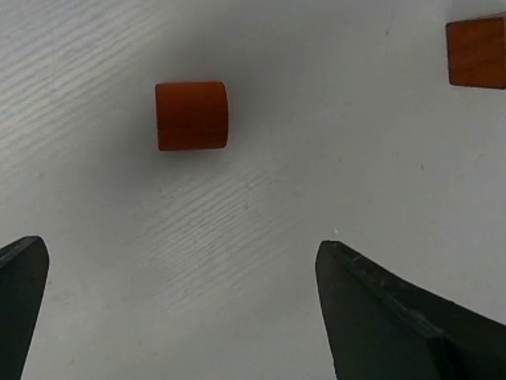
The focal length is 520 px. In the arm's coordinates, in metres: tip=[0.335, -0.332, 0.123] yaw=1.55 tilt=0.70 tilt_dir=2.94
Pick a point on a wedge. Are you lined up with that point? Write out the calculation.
Wedge: at (488, 47)
Where the gripper would land if lowered straight down: (157, 185)
Gap right in the image ≈ 0.139 m
Gap up in the image ≈ 0.064 m
Image right, in the arm's axes = (cos(yaw), sin(yaw)) = (cos(1.55), sin(1.55)) = (0.021, 1.000)
Image up, in the arm's axes = (-sin(yaw), cos(yaw)) = (-1.000, 0.021)
Move = gap right × image right + gap up × image up = 0.139 × (0.021, 1.000) + 0.064 × (-1.000, 0.021) = (-0.061, 0.140) m
New position = tip + move = (0.335, -0.332) + (-0.061, 0.140) = (0.274, -0.192) m
Length of the move = √((-0.061)² + 0.140²) = 0.153 m
Lined up (within 0.02 m)? 0.153 ≥ 0.02, so no
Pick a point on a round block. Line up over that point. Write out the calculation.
Round block: at (191, 114)
Where the gripper would land if lowered straight down: (157, 185)
Gap right in the image ≈ 0.013 m
Gap up in the image ≈ 0.034 m
Image right, in the arm's axes = (cos(yaw), sin(yaw)) = (cos(1.55), sin(1.55)) = (0.021, 1.000)
Image up, in the arm's axes = (-sin(yaw), cos(yaw)) = (-1.000, 0.021)
Move = gap right × image right + gap up × image up = 0.013 × (0.021, 1.000) + 0.034 × (-1.000, 0.021) = (-0.034, 0.014) m
New position = tip + move = (0.335, -0.332) + (-0.034, 0.014) = (0.301, -0.318) m
Length of the move = √((-0.034)² + 0.014²) = 0.037 m
Lined up before moving (within 0.02 m)? 0.037 ≥ 0.02, so no
